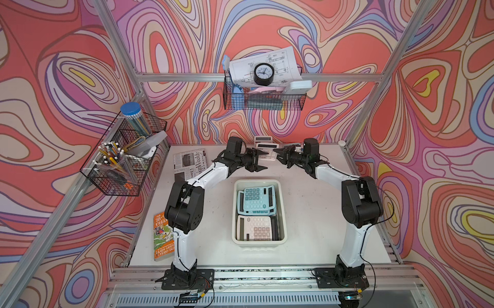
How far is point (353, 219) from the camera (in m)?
0.54
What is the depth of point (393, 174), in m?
0.87
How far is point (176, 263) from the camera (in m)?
0.63
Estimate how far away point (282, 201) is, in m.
0.81
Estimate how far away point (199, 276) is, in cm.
75.2
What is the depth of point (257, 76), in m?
0.80
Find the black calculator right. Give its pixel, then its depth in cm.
(274, 222), 81.3 cm
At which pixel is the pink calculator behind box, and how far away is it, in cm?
(249, 227), 79.8 cm
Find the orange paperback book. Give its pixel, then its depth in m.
(164, 247), 0.783 m
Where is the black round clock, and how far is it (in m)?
(264, 72), 0.799 m
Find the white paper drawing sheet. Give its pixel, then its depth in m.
(283, 62), 0.844 m
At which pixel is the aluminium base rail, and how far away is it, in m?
(229, 278), 0.764 m
